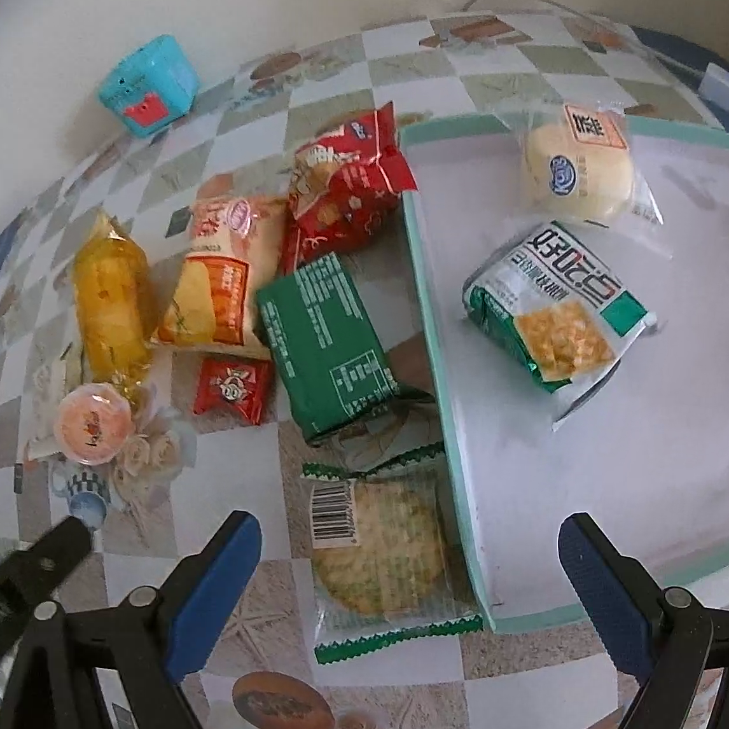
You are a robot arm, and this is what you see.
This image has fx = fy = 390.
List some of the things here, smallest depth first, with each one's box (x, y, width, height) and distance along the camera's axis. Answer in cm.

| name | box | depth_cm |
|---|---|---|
| round wrapped cake | [524, 122, 110, 100] | 12.7 |
| green snack packet | [302, 443, 180, 220] | 12.7 |
| green snack packet | [463, 221, 193, 189] | 13.0 |
| red snack bag | [284, 102, 132, 171] | 13.9 |
| green snack packet | [257, 253, 174, 190] | 14.3 |
| yellow wrapped snack | [73, 211, 82, 194] | 15.6 |
| pink jelly cup | [53, 384, 81, 82] | 15.9 |
| yellow wrapped snack | [152, 196, 135, 163] | 16.0 |
| red snack bag | [193, 357, 81, 68] | 16.1 |

